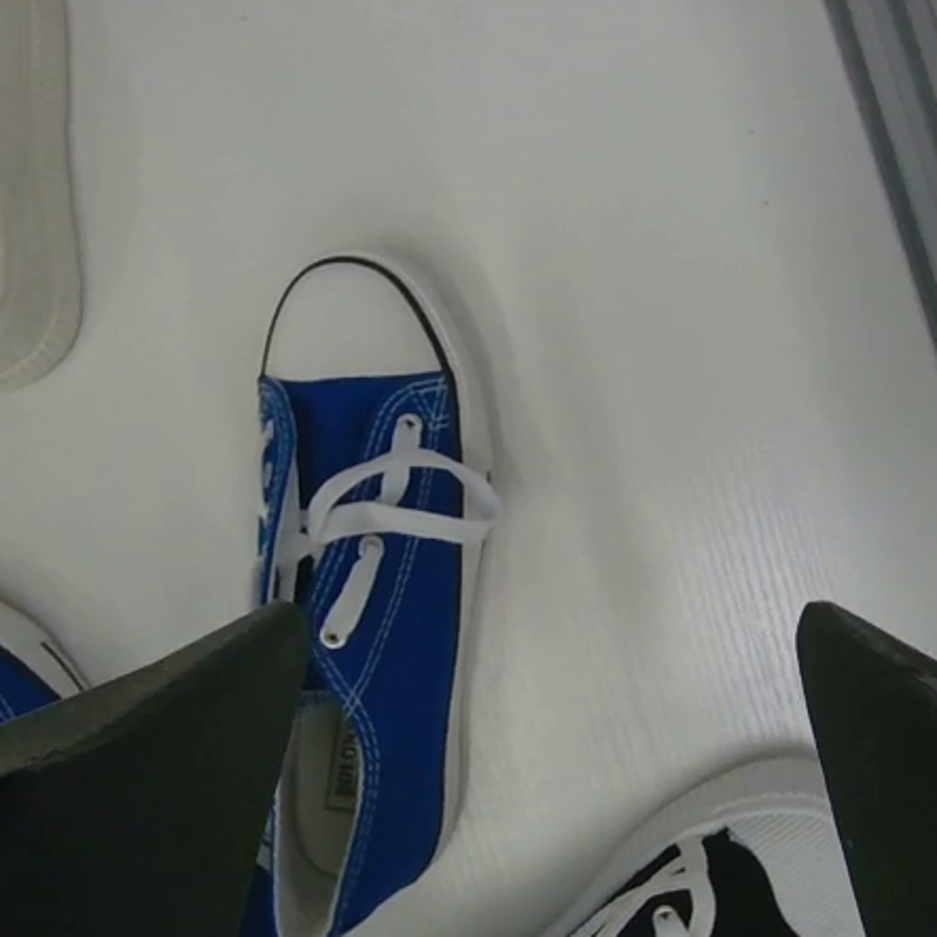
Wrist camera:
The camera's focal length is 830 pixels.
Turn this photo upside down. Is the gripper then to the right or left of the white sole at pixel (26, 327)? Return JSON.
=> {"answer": "left"}
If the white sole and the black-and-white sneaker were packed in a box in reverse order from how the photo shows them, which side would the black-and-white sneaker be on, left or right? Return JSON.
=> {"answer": "left"}
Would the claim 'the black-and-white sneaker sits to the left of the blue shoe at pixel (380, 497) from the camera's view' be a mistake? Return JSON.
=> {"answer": "yes"}
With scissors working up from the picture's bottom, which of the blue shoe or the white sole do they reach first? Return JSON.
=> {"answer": "the blue shoe"}
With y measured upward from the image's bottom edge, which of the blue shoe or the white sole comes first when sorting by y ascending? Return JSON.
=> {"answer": "the blue shoe"}
